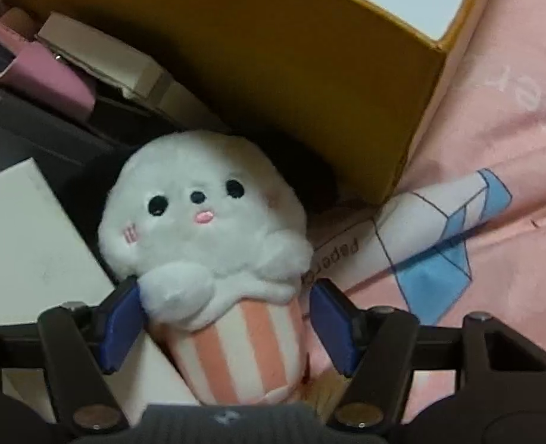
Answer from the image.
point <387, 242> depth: 7.0 in.
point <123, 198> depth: 6.0 in.
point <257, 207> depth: 6.1 in.
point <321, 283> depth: 5.0 in.
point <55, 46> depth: 6.7 in.
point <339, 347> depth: 4.1 in.
